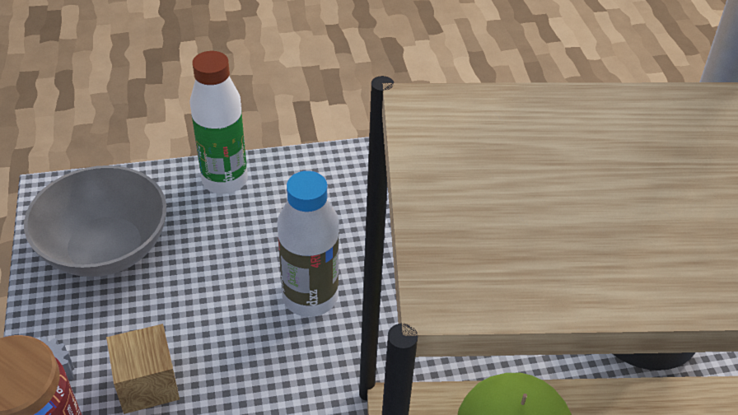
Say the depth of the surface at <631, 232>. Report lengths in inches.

It's roughly 15.9 inches from the lens.

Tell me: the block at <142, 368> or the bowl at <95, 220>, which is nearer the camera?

That's the block.

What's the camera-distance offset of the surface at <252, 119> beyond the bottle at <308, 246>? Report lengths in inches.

Approximately 58.6 inches.

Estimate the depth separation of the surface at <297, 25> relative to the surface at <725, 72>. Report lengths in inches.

74.7 inches behind.

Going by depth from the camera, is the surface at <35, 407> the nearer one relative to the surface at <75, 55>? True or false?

True.

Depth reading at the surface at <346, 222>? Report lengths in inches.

The surface at <346, 222> sits about 32.0 inches away.

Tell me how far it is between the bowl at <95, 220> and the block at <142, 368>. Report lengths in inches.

roughly 7.8 inches

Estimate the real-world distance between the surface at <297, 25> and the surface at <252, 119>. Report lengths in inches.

Looks like 15.8 inches.

